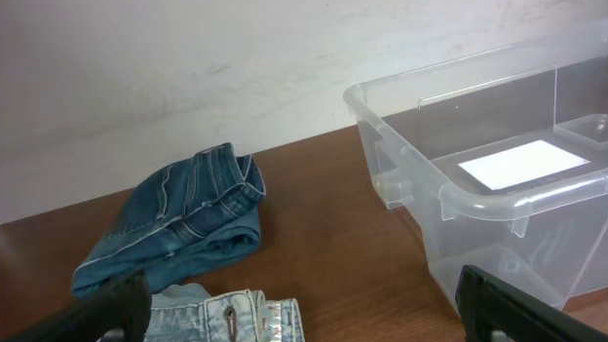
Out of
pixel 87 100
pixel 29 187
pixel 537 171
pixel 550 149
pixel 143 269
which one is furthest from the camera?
pixel 29 187

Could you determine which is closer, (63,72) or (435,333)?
(435,333)

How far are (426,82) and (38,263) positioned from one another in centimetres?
60.1

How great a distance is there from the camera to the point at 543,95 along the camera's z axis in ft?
1.394

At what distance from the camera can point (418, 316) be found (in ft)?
0.850

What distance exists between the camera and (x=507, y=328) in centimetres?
7.2

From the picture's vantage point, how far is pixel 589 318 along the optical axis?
228 mm

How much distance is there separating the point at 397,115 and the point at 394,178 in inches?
3.67

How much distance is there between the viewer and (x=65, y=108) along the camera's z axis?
0.541 meters

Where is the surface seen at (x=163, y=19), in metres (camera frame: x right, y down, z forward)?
(-0.226, -0.244, 0.507)

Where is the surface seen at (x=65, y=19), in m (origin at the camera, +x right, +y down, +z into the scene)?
(-0.369, -0.234, 0.488)

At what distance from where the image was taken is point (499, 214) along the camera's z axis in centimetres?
16.2

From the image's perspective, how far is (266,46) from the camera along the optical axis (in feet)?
1.801

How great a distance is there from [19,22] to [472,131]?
688mm

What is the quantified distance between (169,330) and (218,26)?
1.507 feet

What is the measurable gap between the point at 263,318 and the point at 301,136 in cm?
43.2

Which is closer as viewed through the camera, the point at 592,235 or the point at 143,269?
the point at 592,235

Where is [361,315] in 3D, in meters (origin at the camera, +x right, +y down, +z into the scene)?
(0.050, 0.125, 0.272)

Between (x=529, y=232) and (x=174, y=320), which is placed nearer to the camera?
(x=529, y=232)

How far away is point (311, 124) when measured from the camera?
0.625 metres

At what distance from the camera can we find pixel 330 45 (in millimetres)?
566

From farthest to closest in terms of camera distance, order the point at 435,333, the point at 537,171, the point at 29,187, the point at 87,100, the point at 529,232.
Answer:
the point at 29,187
the point at 87,100
the point at 537,171
the point at 435,333
the point at 529,232

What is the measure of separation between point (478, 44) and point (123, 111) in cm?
67.9
